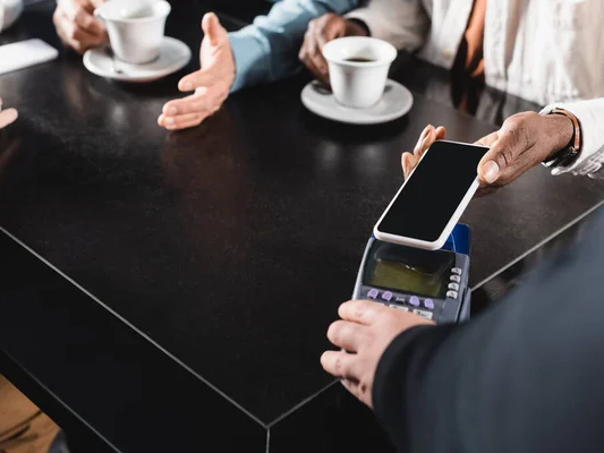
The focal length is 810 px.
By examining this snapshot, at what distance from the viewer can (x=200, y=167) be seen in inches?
44.2

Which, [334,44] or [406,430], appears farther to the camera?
[334,44]

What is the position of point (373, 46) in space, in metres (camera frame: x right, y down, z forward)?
(0.11, -0.28, 1.26)

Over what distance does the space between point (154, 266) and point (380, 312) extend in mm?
306

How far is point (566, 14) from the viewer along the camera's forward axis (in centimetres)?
129

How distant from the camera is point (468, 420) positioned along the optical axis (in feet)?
1.83

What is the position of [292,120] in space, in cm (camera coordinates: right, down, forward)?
(-1, -16, 125)

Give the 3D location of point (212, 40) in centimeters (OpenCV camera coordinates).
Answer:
(-15, -30, 132)

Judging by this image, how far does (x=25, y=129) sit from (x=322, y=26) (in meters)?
0.51

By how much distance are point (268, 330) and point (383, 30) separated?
0.78m

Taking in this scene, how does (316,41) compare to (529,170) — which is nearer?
(529,170)

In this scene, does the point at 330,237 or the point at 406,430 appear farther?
the point at 330,237

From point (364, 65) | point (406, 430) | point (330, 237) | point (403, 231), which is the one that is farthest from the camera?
point (364, 65)

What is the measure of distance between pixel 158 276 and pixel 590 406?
1.76ft

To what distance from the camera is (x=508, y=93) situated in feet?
4.42

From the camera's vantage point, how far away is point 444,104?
1.29 m

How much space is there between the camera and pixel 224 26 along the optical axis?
158cm

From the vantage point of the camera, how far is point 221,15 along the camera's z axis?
1.64m

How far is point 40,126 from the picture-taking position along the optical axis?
1.21m

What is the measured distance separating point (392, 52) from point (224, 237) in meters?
0.45

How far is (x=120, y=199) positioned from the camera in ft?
3.42

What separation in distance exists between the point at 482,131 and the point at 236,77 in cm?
40

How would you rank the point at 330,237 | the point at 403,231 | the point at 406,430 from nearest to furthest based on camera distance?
the point at 406,430 < the point at 403,231 < the point at 330,237
